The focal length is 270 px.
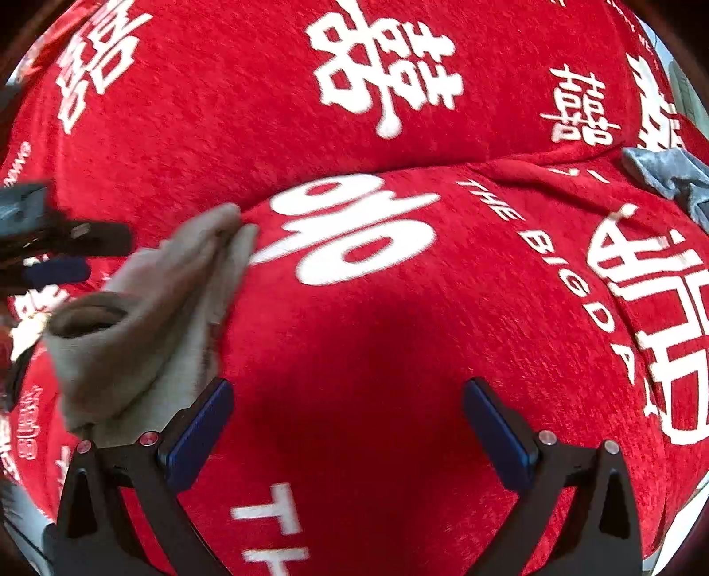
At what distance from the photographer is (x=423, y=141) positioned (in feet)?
0.94

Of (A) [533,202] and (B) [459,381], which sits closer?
(B) [459,381]

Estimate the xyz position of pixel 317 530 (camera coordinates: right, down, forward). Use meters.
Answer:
(-0.015, 0.113, 0.100)

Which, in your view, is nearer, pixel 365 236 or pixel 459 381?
pixel 459 381

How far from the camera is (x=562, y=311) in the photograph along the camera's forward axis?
0.472 feet

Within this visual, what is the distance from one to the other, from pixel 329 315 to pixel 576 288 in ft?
0.63

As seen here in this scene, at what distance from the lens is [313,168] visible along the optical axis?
0.999ft

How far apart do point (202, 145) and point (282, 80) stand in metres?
0.12

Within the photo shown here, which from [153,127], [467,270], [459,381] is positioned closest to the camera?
[459,381]

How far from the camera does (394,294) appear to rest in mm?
184

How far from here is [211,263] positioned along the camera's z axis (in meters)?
0.23

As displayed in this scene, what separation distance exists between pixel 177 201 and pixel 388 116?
289 millimetres

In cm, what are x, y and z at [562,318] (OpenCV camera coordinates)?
(14.2, 1.1, 14.1)

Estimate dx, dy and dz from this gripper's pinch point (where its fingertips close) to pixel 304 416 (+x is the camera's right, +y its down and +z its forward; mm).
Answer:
(-26, 26, 12)

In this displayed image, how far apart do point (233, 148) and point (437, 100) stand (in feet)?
0.82

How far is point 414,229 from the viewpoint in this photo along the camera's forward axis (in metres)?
0.23

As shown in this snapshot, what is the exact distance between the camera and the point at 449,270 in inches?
7.40

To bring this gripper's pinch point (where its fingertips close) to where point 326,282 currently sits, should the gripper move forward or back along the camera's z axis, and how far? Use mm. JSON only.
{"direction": "forward", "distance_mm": 78}

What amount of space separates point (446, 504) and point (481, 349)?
8.8cm

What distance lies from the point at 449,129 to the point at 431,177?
0.239ft

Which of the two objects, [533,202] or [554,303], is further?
[533,202]

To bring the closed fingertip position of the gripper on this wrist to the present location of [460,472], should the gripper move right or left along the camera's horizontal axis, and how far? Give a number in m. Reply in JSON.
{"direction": "right", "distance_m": 0.053}

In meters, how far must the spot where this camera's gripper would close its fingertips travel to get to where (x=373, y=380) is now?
0.02

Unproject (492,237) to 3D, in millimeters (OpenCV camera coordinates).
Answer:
(124, -56, 208)

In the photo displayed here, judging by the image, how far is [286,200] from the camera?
12.25 inches

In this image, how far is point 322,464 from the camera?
12.2 centimetres

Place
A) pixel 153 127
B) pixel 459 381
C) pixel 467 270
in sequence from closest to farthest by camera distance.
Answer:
pixel 459 381 → pixel 467 270 → pixel 153 127
